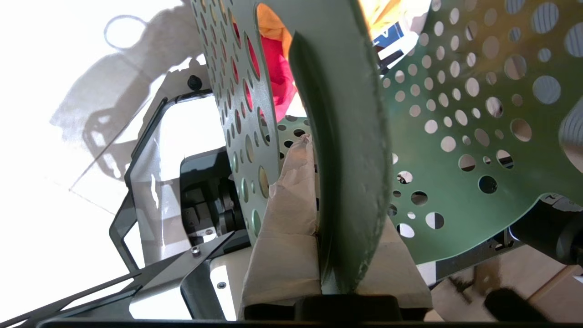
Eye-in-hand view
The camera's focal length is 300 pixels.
Prompt: What's the camera depth reading for point (218, 150) (centimetres)? Digits only.
Response: 54.5

Prompt: If I'm looking through this camera, how far away is point (186, 141) (centimetres)? Digits only.
Response: 51.8

Prompt: How far does the camera sit from point (176, 151) (centimetres)? Digits only.
Response: 52.0

Prompt: How far are point (218, 150) and point (176, 151) from each other (centimetres)? Digits only.
Response: 7.3

